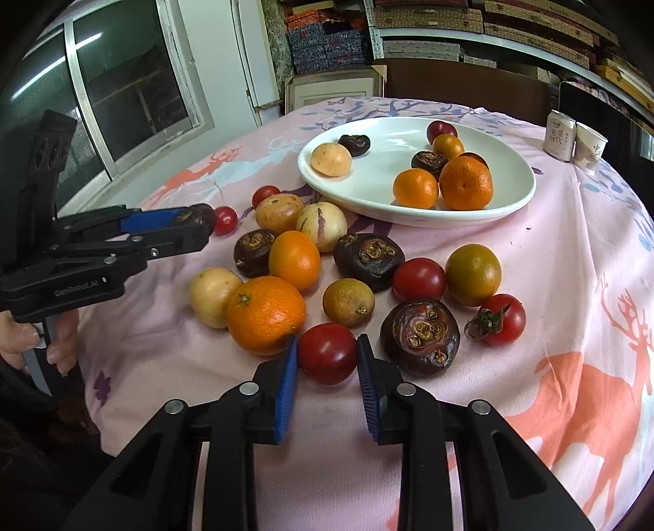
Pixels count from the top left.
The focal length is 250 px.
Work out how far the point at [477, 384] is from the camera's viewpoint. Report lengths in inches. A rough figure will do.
4 in
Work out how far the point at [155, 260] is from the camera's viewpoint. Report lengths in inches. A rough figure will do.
9 in
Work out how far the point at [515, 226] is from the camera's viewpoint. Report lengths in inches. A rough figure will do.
7 in
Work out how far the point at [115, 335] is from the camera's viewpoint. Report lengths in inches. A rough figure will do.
6 in
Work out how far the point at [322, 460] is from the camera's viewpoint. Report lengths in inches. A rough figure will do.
4 in
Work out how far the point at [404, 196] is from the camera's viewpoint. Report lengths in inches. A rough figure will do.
7 in
